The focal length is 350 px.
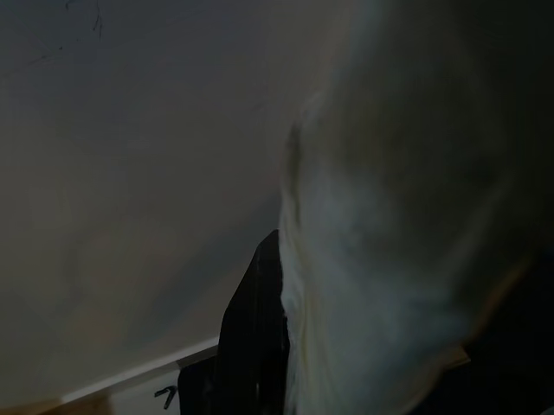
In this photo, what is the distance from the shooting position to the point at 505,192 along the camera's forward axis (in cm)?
14.4

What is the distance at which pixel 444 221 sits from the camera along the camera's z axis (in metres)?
0.13

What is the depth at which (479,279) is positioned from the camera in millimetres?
130

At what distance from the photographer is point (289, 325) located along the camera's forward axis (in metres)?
0.07

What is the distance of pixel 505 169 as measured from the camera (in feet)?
0.47

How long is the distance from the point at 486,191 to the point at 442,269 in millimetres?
47

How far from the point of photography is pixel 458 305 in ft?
0.39

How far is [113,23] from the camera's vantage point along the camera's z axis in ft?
0.71

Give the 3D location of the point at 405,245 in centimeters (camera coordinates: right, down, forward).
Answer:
(4.0, 1.3, 11.2)

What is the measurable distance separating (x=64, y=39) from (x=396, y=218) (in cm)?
22.7

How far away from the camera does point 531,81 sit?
0.482 ft

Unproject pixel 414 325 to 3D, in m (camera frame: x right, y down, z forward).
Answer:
(0.038, 0.035, 0.101)

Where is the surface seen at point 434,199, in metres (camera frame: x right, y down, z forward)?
(0.056, -0.002, 0.128)

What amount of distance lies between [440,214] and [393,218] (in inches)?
1.05

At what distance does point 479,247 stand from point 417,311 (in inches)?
1.95

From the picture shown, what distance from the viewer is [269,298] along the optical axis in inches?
2.97
